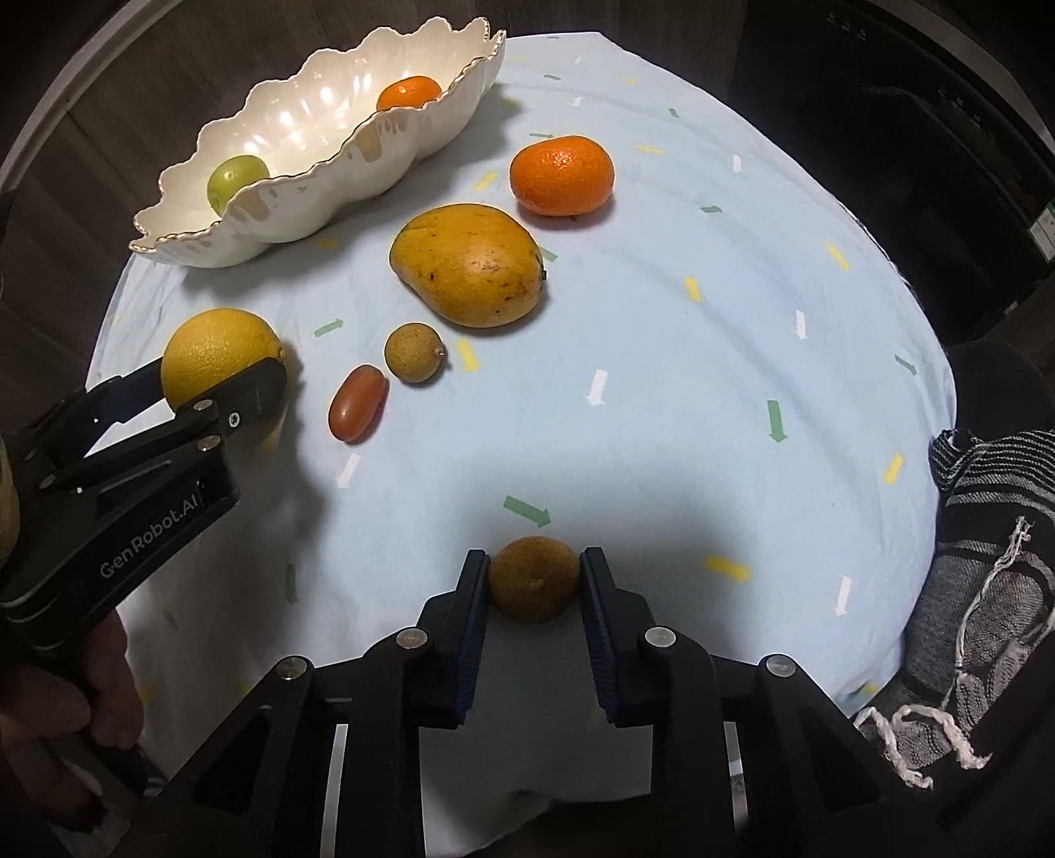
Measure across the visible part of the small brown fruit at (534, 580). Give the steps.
Real size ≈ 2.5 cm
Endpoints: (534, 535), (534, 624)
Size in pixels = 624 − 535 = 89 px
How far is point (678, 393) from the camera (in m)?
0.138
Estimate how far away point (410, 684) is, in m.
0.064
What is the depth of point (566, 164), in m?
0.138
